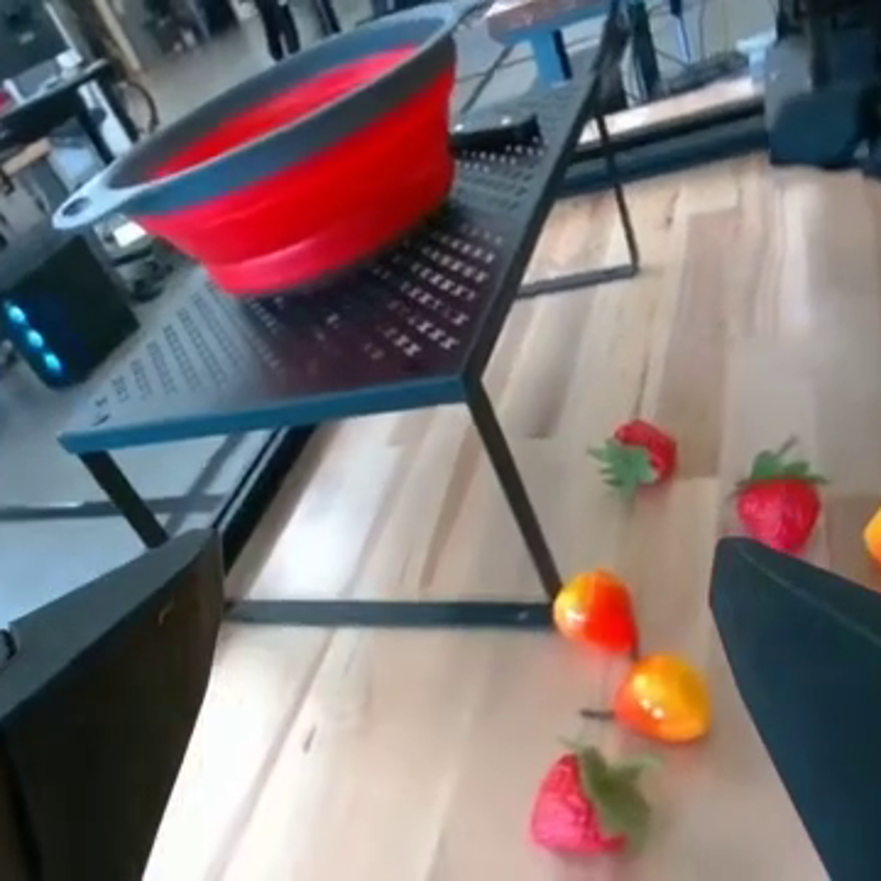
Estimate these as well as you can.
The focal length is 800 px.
Work out how much the end effector should move sideways and vertically to point at the bowl at (297, 172). Measure in mm.
=> 55mm left, 50mm up
How far in the gripper's pointing direction does the bowl at (297, 172) lie beyond the fingertips? Measure in mm.
=> approximately 251mm
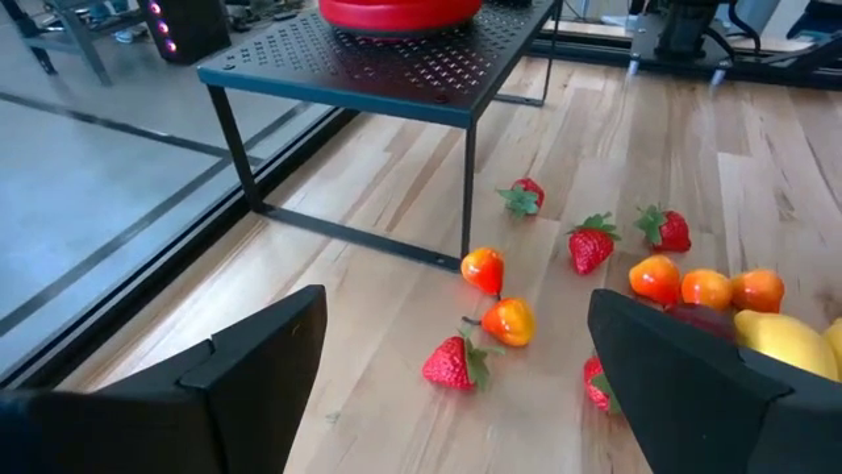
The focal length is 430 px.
Work out how much the end effector should move sideways and vertically to point at the black perforated metal stand at (428, 79). Measure in mm.
=> 8mm left, 59mm up
How far in the gripper's pointing direction does the strawberry at (592, 238) lie beyond the fingertips? Measure in mm.
=> approximately 211mm
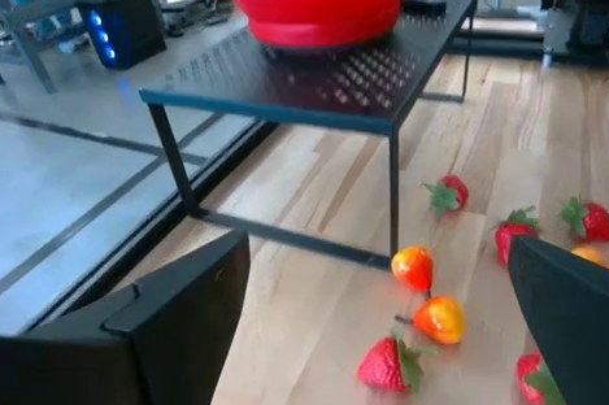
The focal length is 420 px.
Work out how much the end effector should move sideways and vertically to point at the black perforated metal stand at (347, 91). Measure in mm.
=> 10mm left, 16mm up
How far in the gripper's pointing direction does the red bowl at (321, 7) lie beyond the fingertips? Measure in mm.
=> approximately 250mm
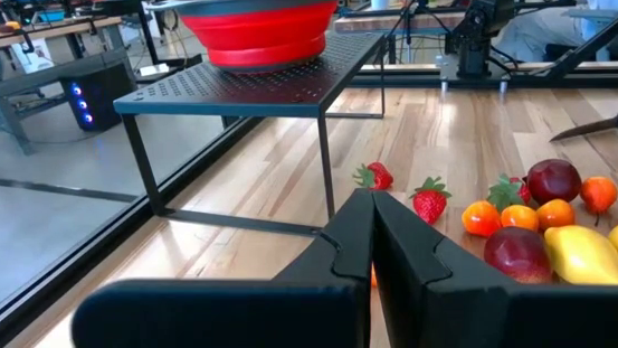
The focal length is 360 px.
Work out how much the end effector should move sideways and vertically to point at the fruit at (586, 262). Measure in mm.
=> 173mm right, 113mm down
How far in the gripper's pointing direction does the fruit at (586, 262) lie beyond the fingertips? Measure in mm.
=> approximately 125mm
